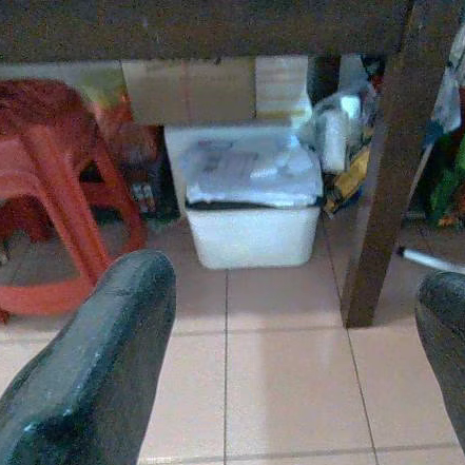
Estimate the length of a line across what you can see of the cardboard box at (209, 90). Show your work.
True size ≈ 29.7 cm
Edge pixels: (128, 93), (254, 89)
Size in pixels = √((254 - 128)² + (93 - 89)²) = 126 px
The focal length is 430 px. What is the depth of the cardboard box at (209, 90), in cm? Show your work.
Depth = focal length · true size / size in pixels = 430 · 29.7 / 126 = 101.4 cm
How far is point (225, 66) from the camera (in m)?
0.99
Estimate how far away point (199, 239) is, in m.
1.03
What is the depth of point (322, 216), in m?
1.27
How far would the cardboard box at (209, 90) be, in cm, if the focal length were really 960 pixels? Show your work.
Depth = focal length · true size / size in pixels = 960 · 29.7 / 126 = 226.3 cm
